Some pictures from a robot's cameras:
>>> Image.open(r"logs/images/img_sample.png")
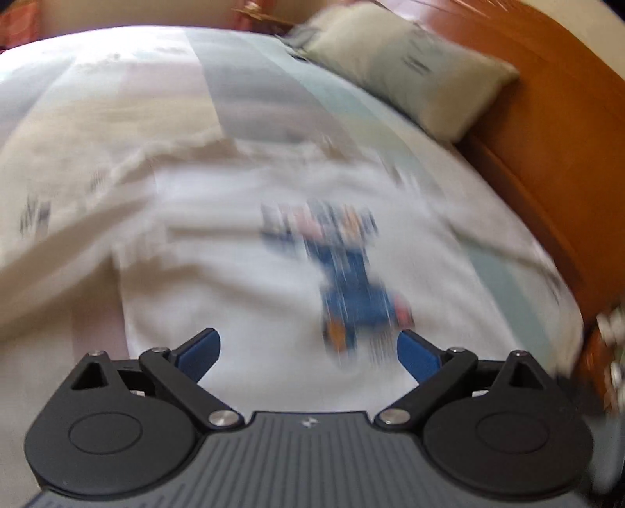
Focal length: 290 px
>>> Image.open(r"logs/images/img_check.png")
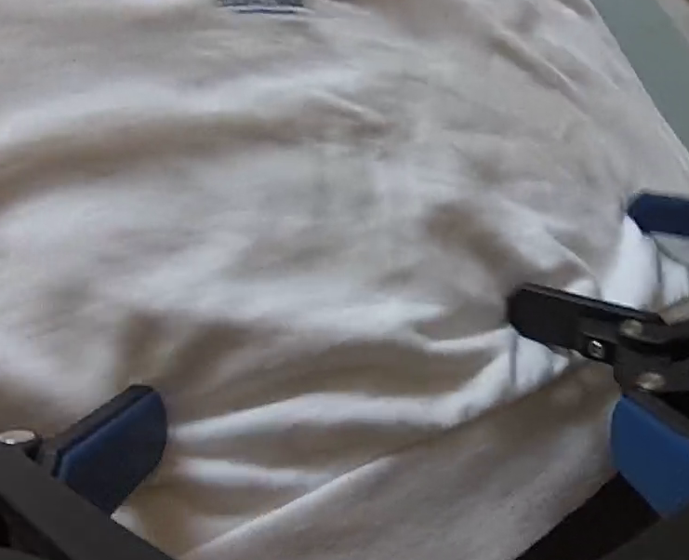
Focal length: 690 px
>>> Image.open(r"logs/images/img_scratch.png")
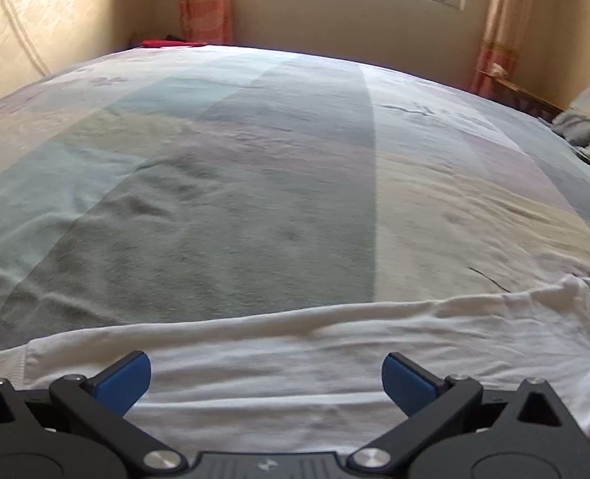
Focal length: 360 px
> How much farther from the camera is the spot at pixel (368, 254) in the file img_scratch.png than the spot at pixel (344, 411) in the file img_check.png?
3.5 inches
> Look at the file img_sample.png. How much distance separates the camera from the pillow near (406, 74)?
Around 26.8 inches
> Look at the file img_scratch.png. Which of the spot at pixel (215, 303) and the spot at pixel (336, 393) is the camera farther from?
The spot at pixel (215, 303)
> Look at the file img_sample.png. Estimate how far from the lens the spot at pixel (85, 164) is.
Around 9.7 inches
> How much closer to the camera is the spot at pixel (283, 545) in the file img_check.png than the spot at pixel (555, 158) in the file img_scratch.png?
20.7 inches
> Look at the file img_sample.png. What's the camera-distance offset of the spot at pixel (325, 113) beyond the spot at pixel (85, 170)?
Around 11.6 inches
